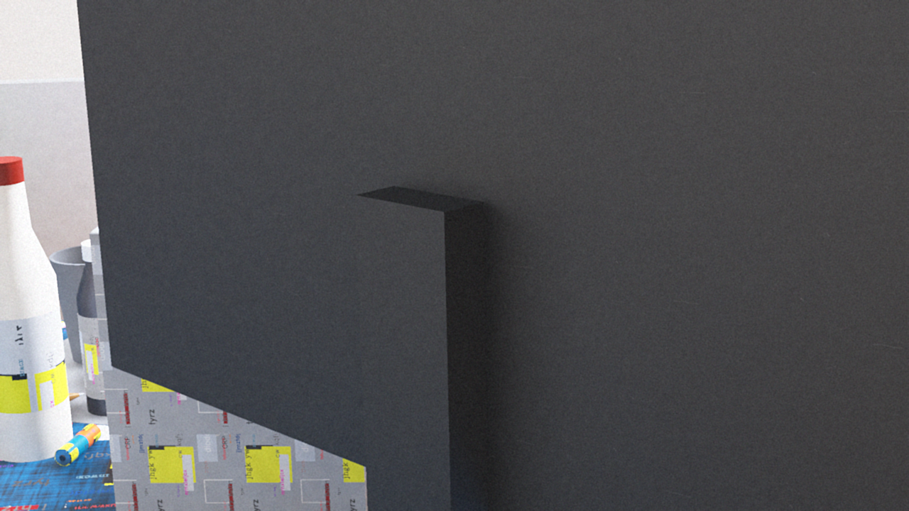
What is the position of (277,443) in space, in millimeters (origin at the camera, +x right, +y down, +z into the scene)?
(-120, 127, 852)

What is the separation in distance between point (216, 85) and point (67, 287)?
0.558 meters

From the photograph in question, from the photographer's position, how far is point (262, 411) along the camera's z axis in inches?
27.29

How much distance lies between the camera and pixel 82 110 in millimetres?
3438

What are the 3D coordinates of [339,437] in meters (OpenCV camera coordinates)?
(-0.060, 0.094, 0.651)

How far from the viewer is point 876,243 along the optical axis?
1.404 feet

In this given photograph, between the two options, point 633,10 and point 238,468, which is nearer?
point 633,10

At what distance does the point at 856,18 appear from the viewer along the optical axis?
417 millimetres

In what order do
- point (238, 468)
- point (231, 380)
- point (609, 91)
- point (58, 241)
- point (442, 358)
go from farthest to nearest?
point (58, 241) → point (238, 468) → point (231, 380) → point (442, 358) → point (609, 91)

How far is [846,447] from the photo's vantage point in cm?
45.2

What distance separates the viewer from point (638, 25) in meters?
0.475

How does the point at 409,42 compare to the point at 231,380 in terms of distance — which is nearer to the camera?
the point at 409,42

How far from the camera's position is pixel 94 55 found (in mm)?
735

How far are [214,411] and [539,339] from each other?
0.370m

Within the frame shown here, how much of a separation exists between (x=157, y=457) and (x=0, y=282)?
0.642 feet

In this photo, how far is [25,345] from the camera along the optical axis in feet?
3.119

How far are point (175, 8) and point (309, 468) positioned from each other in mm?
335
